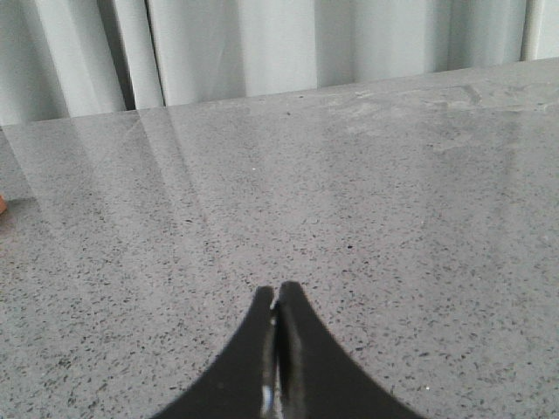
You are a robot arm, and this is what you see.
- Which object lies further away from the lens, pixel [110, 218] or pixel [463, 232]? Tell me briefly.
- Between pixel [110, 218] and pixel [463, 232], the one lying at greater depth is pixel [110, 218].
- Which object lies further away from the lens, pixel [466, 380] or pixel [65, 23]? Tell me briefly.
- Between pixel [466, 380] and pixel [65, 23], the one lying at greater depth is pixel [65, 23].
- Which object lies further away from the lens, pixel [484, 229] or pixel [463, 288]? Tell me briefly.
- Between pixel [484, 229] and pixel [463, 288], the one lying at greater depth is pixel [484, 229].
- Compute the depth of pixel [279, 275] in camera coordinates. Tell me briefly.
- Pixel [279, 275] appears at a camera distance of 0.254 m.
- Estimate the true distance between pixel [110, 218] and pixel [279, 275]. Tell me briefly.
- The distance from pixel [110, 218] to pixel [279, 275] is 0.165 m.
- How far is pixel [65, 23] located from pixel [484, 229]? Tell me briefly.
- A straight line from pixel [65, 23] to pixel [484, 229] would be 0.584 m long.
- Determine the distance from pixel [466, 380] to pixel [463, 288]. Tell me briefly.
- From pixel [466, 380] to pixel [463, 288] it is 0.059 m.
